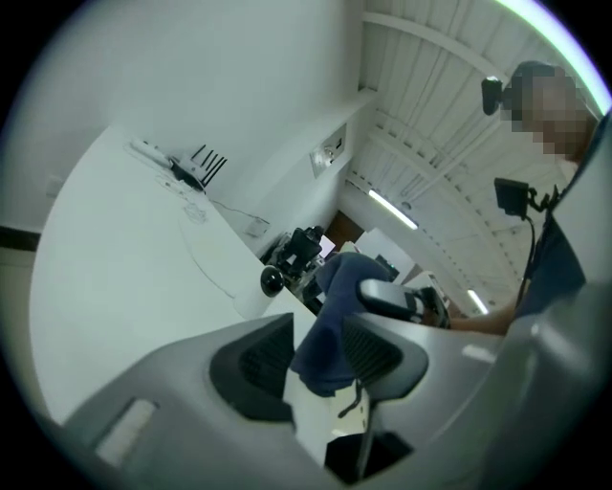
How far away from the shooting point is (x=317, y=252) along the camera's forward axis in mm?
2091

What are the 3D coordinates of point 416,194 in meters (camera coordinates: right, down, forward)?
(1.966, -0.923, 2.272)

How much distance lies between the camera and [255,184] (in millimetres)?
1181

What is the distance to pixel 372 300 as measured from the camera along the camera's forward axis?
4.65 inches

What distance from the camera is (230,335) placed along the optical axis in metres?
0.068

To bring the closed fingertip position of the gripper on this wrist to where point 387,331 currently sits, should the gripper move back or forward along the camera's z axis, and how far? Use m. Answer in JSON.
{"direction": "back", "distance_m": 0.042}

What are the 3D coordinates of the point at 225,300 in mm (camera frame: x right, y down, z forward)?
(-173, 113, 252)

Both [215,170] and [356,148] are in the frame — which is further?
[356,148]

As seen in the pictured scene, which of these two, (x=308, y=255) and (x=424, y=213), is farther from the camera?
(x=424, y=213)

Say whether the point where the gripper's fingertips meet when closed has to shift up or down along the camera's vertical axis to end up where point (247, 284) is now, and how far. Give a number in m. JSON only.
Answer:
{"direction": "down", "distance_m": 0.057}

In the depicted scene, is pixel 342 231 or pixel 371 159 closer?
pixel 371 159

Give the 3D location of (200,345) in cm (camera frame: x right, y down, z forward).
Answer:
(-5.6, 5.2, 5.3)

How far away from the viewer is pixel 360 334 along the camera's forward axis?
0.270 ft

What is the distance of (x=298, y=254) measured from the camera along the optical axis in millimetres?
2143

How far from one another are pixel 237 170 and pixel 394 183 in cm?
277.6

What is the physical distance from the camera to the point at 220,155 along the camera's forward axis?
0.802 metres

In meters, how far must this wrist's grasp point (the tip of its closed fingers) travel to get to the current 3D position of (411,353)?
0.073

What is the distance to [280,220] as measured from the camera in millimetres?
1802

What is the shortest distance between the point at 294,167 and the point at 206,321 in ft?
4.375

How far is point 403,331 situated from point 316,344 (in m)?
0.074

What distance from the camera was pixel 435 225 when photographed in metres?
2.432

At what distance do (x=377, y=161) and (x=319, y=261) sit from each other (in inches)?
86.37

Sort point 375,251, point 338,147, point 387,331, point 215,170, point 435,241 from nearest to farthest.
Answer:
point 387,331
point 215,170
point 338,147
point 435,241
point 375,251

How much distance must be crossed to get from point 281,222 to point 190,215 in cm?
149.4

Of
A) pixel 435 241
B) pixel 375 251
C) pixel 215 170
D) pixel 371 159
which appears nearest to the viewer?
pixel 215 170

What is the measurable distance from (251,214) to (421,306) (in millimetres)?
1343

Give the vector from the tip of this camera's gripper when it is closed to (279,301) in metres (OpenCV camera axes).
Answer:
(-0.106, 0.126, 0.309)
